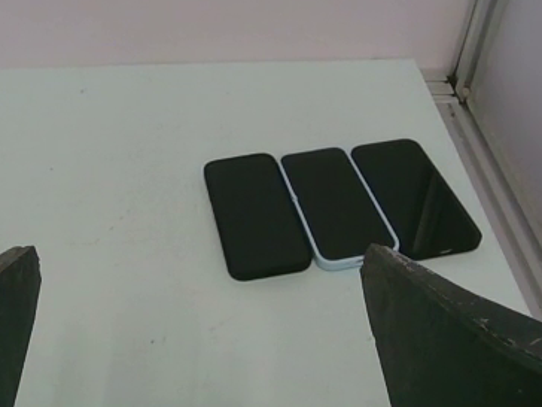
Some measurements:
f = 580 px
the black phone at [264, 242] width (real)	7.6 cm
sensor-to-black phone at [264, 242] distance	52.2 cm
